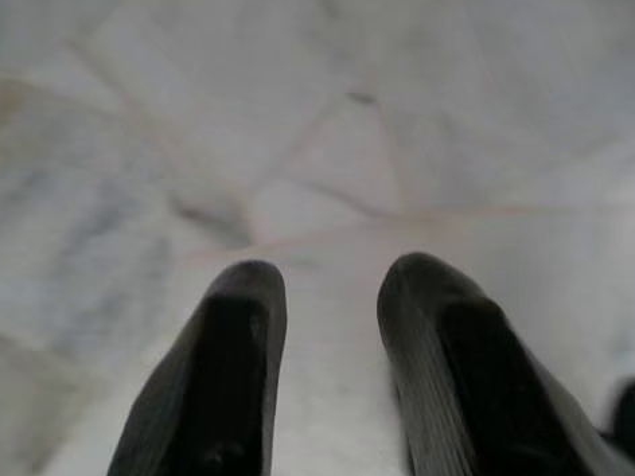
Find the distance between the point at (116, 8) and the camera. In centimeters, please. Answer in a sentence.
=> The depth of the point at (116, 8) is 81.6 centimeters.
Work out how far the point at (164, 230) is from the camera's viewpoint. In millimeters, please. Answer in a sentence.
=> The point at (164, 230) lies at roughly 723 millimeters from the camera.
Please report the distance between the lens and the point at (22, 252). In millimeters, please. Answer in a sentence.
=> Relative to the camera, the point at (22, 252) sits at a depth of 781 millimeters.
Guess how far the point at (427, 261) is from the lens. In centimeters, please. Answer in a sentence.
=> In this image, the depth of the point at (427, 261) is roughly 9.7 centimeters.
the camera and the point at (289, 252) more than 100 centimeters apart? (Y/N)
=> N.
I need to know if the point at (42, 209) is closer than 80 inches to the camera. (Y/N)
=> Y.
